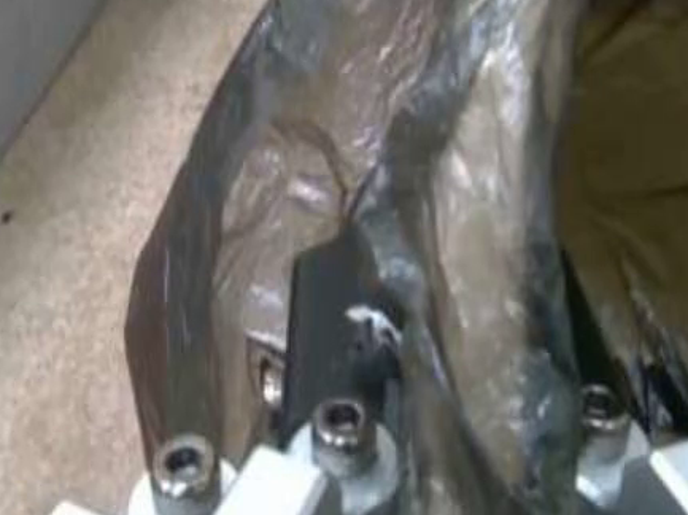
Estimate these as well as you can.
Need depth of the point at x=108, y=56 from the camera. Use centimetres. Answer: about 74.1 cm
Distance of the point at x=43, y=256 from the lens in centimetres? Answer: about 59.7 cm
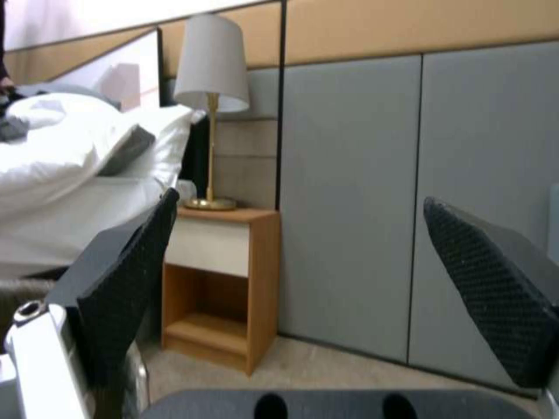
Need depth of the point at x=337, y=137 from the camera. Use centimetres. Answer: about 114.7 cm
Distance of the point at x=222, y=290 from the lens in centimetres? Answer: about 134.9 cm
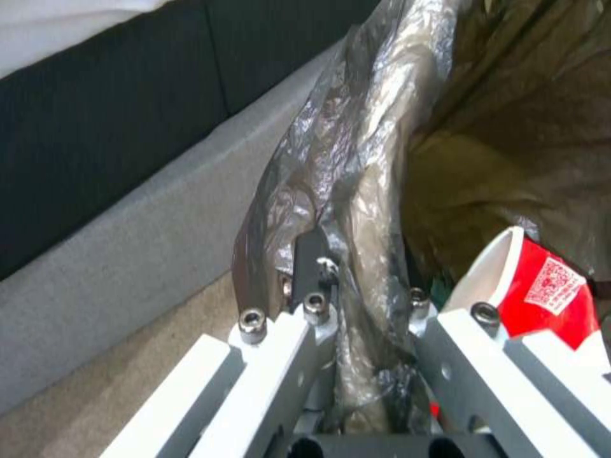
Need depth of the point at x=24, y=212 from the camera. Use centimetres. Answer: about 28.5 cm
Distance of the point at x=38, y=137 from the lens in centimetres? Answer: about 26.6 cm
